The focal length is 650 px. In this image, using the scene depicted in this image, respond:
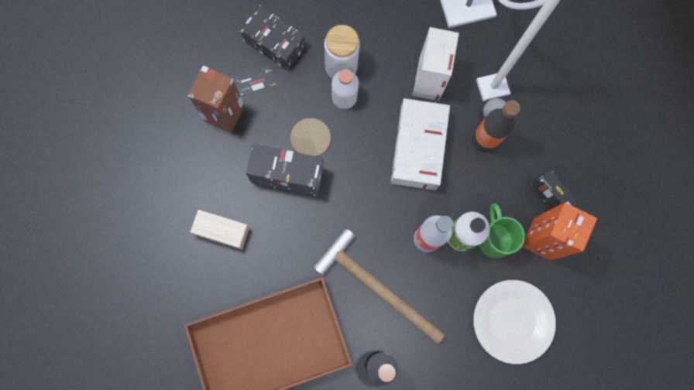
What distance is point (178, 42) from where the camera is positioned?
5.004 ft

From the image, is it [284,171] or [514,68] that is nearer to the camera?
[284,171]

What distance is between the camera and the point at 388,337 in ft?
4.62

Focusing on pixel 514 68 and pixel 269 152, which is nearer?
pixel 269 152

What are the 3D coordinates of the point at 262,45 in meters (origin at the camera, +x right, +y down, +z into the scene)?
(-0.190, -0.336, 1.466)

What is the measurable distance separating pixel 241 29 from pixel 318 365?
2.496 feet

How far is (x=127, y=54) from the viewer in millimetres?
1517

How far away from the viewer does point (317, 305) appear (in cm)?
141.6

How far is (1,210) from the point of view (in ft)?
4.73

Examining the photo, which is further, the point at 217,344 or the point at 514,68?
the point at 514,68

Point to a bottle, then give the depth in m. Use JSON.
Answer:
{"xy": [496, 127], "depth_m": 1.340}

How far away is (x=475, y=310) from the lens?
1.41 m

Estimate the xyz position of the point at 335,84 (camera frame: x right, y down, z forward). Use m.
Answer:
(-0.024, -0.238, 1.407)

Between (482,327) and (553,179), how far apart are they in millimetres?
353

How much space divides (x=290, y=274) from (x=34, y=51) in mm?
789

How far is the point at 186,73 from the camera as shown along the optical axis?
1512mm

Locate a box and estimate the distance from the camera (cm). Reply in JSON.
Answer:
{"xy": [559, 232], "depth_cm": 126.1}

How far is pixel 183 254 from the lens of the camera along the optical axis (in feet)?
4.70

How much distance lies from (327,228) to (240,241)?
193 millimetres
